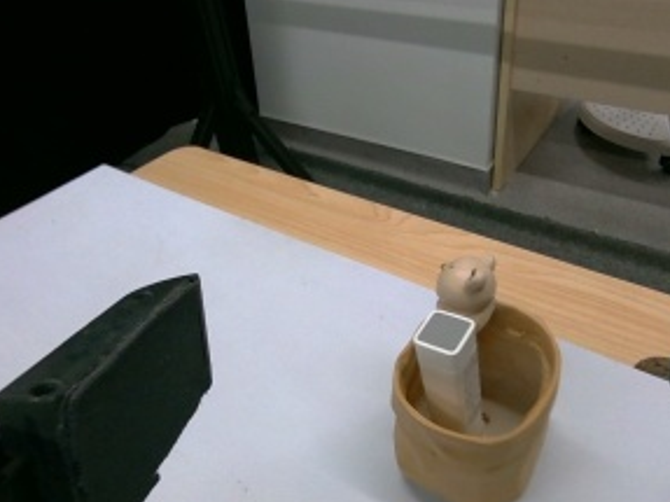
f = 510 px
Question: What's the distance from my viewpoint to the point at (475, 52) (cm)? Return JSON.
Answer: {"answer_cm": 129.6}

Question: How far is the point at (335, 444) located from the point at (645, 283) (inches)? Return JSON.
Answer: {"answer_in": 46.2}

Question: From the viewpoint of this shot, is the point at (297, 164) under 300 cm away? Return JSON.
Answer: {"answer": true}

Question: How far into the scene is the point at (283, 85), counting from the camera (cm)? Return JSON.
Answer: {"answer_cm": 178.2}

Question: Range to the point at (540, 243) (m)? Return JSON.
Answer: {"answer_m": 1.332}

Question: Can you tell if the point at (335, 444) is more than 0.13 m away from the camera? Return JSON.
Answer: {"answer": true}

